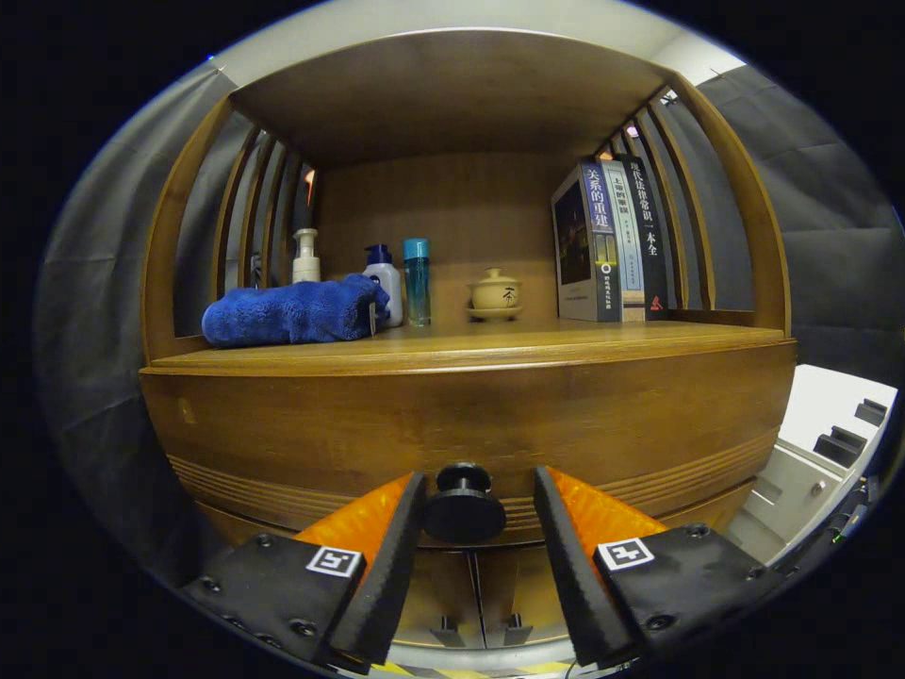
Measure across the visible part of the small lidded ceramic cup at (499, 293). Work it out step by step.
True size ~ 7.5 cm
Edges: (470, 293), (519, 293)
Size in pixels = 519 - 470 = 49 px
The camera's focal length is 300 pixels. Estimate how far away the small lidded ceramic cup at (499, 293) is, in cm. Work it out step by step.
Depth = focal length * true size / size in pixels = 300 * 7.5 / 49 = 45.9 cm
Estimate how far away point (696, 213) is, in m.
0.245
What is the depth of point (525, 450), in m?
0.157
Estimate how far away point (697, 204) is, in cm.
24.3
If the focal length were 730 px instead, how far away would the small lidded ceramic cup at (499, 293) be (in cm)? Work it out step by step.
Depth = focal length * true size / size in pixels = 730 * 7.5 / 49 = 111.7 cm
